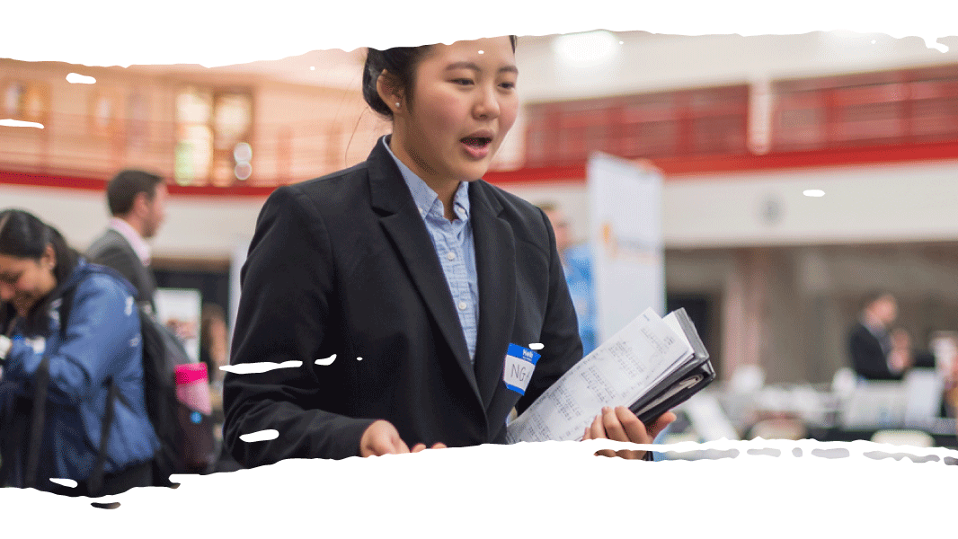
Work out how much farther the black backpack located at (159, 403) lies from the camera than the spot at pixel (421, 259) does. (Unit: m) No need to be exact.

roughly 0.9 m

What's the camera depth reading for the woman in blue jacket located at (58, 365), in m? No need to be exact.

roughly 2.6 m

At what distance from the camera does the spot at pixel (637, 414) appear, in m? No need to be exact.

roughly 2.0 m

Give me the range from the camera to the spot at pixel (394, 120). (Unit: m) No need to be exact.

roughly 2.0 m

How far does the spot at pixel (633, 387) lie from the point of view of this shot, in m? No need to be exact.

roughly 1.9 m

